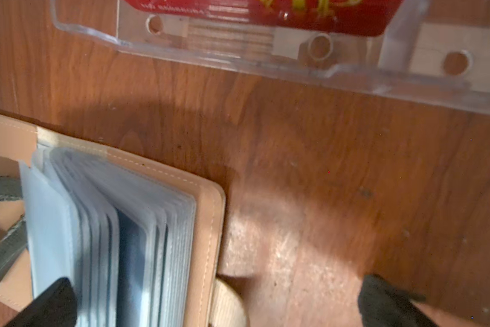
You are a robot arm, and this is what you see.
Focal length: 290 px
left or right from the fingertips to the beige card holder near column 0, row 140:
left
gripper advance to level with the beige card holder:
7.3 centimetres
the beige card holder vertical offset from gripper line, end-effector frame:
up 1.4 centimetres
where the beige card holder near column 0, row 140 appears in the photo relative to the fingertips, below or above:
above
